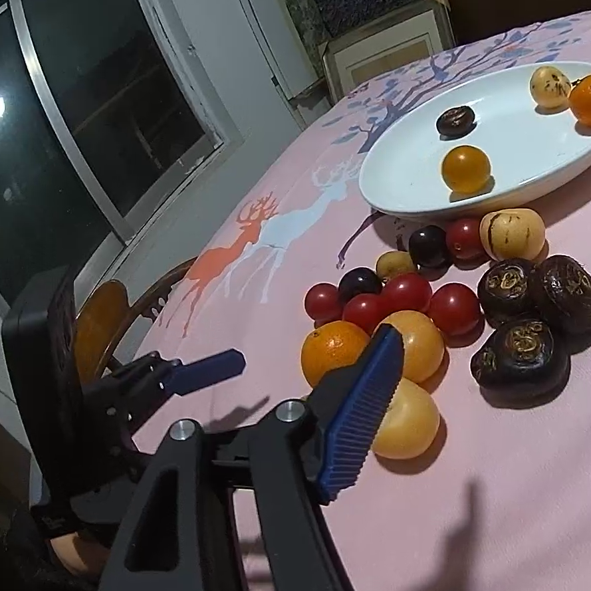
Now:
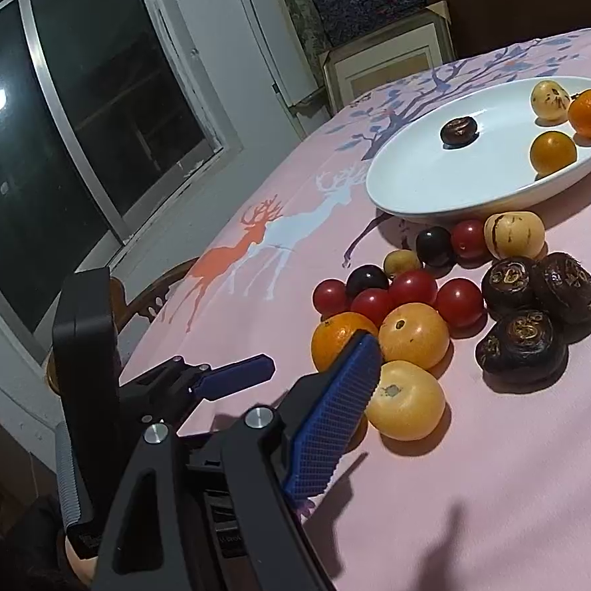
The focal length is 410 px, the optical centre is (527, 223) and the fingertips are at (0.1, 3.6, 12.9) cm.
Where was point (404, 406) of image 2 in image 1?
[395, 425]
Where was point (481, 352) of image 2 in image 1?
[476, 365]
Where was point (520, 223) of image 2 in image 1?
[517, 222]
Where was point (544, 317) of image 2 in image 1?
[543, 326]
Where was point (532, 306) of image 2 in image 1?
[531, 314]
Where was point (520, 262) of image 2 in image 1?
[519, 266]
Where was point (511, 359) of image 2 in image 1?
[508, 374]
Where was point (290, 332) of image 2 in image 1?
[283, 338]
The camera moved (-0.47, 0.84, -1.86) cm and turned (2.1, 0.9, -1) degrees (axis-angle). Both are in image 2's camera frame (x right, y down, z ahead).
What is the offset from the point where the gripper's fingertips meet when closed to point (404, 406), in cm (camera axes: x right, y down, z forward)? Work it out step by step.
Same point in image 1: (395, 425)
Lens distortion: too large to triangulate
Estimated depth ≈ 17.6 cm
Right of the camera ≈ -5.9 cm
Down from the camera ≈ 8.8 cm
From the fingertips = (right, down, depth) − fingertips = (-5.9, 8.8, 17.6) − (0.1, 3.6, 12.9) = (-6.0, 5.2, 4.7) cm
Would closing now pinch that exact spot? no
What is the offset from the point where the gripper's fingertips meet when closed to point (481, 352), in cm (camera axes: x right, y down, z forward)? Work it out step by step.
Same point in image 1: (476, 365)
Lens distortion: too large to triangulate
Estimated depth ≈ 20.1 cm
Right of the camera ≈ -2.4 cm
Down from the camera ≈ 6.5 cm
From the fingertips = (right, down, depth) − fingertips = (-2.4, 6.5, 20.1) − (0.1, 3.6, 12.9) = (-2.5, 2.9, 7.2) cm
Would closing now pinch that exact spot? no
